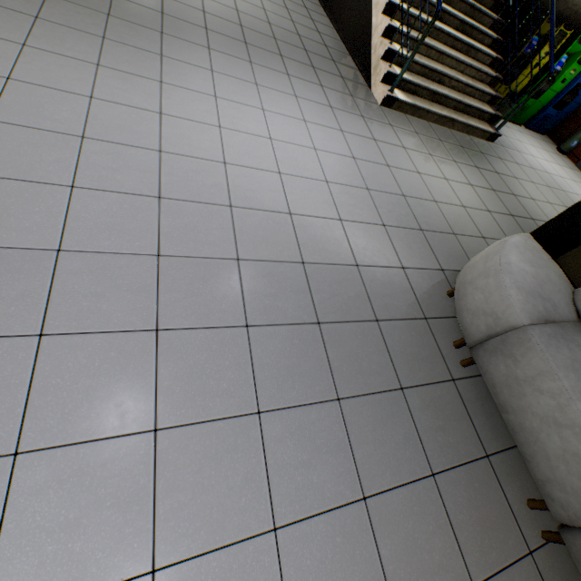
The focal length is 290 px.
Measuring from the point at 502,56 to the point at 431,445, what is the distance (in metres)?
7.45

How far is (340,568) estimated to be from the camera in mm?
1336

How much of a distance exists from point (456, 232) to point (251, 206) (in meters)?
2.39

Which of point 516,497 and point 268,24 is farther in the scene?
point 268,24

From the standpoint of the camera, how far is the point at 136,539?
115cm

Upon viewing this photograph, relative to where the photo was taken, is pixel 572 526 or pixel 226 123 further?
pixel 226 123

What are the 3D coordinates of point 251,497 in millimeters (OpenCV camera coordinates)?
(-183, 964, 1350)

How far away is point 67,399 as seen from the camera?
129 cm

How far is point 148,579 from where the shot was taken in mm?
1105

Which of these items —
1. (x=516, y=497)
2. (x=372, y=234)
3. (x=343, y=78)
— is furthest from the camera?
(x=343, y=78)

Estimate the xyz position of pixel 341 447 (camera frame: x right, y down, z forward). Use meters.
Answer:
(0.29, 0.87, 1.62)

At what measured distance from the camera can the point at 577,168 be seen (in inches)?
270

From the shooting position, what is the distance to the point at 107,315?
5.01 ft

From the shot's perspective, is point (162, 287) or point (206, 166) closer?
point (162, 287)

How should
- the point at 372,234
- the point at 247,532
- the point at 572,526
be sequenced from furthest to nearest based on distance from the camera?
1. the point at 372,234
2. the point at 572,526
3. the point at 247,532

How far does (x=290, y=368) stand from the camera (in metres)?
1.75

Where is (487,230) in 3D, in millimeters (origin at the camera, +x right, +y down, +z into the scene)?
(2423, -744, 3582)

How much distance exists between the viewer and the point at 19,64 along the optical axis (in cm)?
220

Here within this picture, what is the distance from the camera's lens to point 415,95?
468 centimetres

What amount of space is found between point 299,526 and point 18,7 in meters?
4.46

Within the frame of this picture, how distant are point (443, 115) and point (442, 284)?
3.62 m

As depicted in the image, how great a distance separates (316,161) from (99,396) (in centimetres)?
271

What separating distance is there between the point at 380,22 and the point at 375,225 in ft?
12.5
